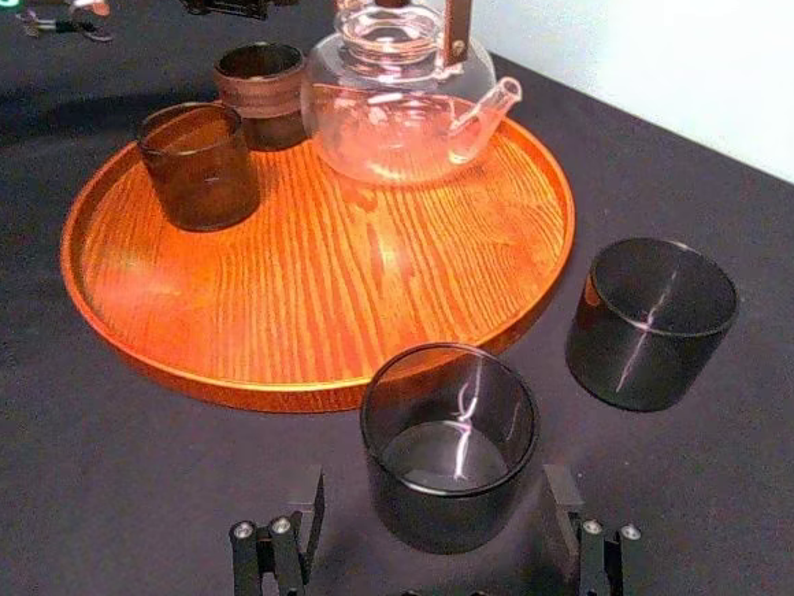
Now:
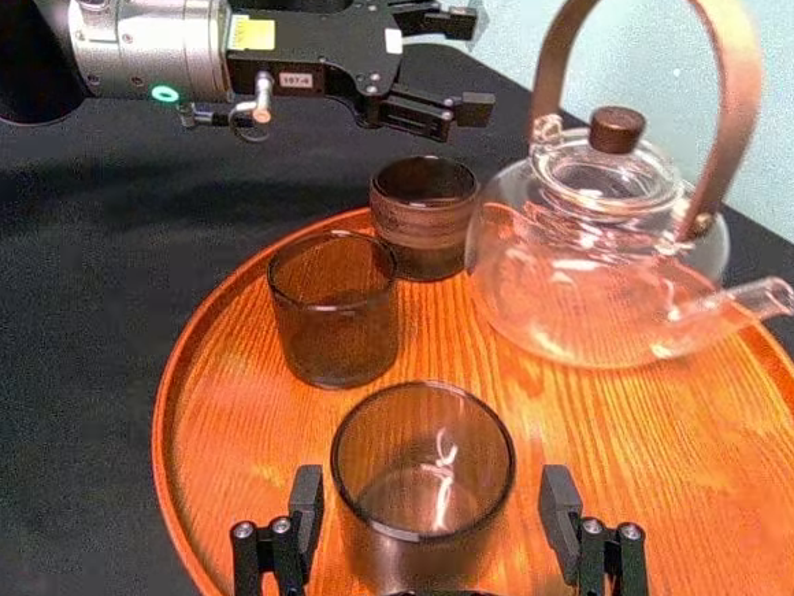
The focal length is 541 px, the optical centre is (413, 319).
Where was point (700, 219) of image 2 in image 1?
[455, 45]
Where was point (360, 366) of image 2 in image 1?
[231, 211]
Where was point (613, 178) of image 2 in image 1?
[401, 29]
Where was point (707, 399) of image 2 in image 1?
[497, 192]
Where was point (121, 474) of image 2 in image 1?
[44, 315]
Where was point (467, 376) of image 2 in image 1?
[318, 207]
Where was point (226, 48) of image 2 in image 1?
out of view
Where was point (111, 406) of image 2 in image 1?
[21, 275]
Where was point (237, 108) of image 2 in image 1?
[76, 5]
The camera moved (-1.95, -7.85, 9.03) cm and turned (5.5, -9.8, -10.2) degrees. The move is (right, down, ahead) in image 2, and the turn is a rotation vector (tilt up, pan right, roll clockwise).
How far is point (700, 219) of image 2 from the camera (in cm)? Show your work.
In image 1: (455, 45)
Lens distortion: small
Corrected for the turn = (455, 45) rotated by (-5.5, 9.8, 10.2) degrees = (590, 119)
Shift in x = 590 - 700 = -110 px
Pixels from centre = 590 - 413 = 177 px
Depth = (focal length * move right - pixels from centre * move ahead) / shift = (541 * (-1.95) - 177 * 9.03) / (-110) = (-1054.95 - 1598.31) / (-110) = -2653.26 / (-110) = 24.1 cm
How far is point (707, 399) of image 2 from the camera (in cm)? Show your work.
In image 1: (497, 192)
Lens distortion: small
Corrected for the turn = (497, 192) rotated by (-5.5, 9.8, 10.2) degrees = (610, 267)
Shift in y = 267 - 399 = -132 px
Pixels from centre = 267 - 319 = -52 px
Depth = (focal length * move down - pixels from centre * move ahead) / shift = (541 * (-7.85) - (-52) * 9.03) / (-132) = (-4246.85 - (-469.56)) / (-132) = -3777.29 / (-132) = 28.6 cm
